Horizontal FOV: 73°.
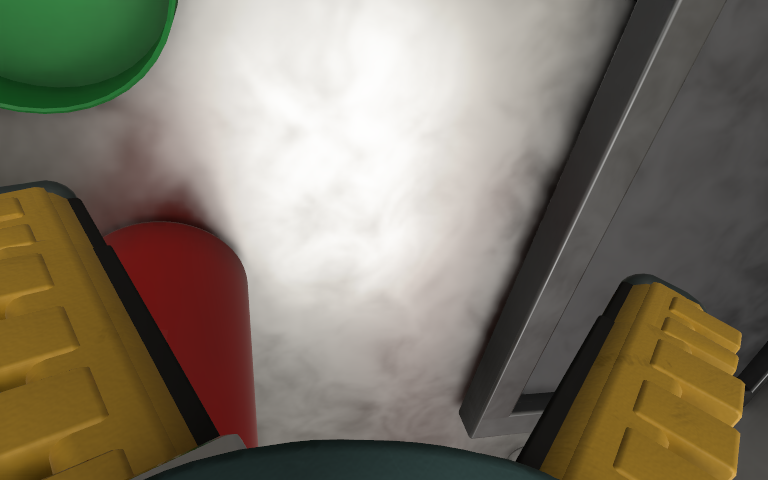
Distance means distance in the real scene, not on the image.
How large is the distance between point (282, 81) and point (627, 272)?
377mm

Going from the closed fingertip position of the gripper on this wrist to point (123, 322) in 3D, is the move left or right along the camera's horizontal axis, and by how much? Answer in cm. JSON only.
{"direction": "left", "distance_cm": 3.2}

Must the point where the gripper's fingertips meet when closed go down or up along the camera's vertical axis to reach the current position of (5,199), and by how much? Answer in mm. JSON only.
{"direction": "up", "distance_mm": 17}

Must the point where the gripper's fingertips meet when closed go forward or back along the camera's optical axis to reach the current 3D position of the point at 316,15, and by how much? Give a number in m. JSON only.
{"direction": "forward", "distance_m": 0.206}

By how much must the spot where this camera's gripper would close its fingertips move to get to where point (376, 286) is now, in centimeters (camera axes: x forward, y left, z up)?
(35.2, 0.1, -3.1)

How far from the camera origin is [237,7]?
31.0 centimetres

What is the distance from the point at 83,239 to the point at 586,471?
0.281ft

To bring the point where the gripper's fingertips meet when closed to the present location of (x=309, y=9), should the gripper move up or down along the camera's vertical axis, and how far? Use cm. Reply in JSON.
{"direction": "up", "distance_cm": 15.2}

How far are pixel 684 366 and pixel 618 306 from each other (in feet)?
0.063

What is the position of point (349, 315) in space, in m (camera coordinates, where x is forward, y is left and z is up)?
(0.482, 0.032, -0.070)

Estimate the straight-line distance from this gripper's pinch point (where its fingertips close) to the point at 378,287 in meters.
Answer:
0.354

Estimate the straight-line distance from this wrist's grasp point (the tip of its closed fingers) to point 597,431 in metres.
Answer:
0.059

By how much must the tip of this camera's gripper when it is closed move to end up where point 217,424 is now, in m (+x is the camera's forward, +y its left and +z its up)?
(0.146, 0.078, -0.083)

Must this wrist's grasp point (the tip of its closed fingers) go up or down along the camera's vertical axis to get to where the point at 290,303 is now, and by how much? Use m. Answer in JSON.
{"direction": "down", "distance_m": 0.045}

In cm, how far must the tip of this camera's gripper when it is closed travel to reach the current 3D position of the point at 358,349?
40.7

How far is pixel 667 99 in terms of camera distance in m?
0.372

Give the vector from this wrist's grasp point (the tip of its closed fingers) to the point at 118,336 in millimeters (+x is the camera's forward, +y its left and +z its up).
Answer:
(-46, 31, -3)

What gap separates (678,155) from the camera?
0.440 m

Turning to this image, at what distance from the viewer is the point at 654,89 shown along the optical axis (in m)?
0.364

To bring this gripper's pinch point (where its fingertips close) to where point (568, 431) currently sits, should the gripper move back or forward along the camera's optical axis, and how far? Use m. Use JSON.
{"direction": "back", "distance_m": 0.043}
